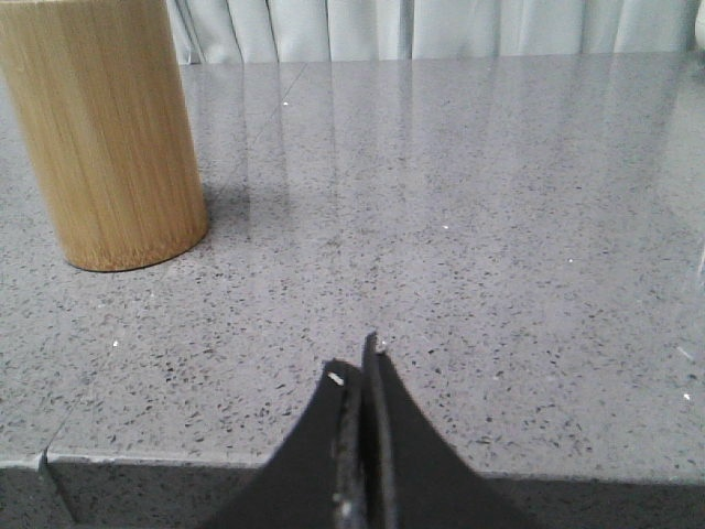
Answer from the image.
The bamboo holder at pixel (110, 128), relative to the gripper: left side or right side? left
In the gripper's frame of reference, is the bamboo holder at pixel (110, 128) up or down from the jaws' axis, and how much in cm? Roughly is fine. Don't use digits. up four centimetres
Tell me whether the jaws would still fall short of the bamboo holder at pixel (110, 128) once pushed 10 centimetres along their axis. yes
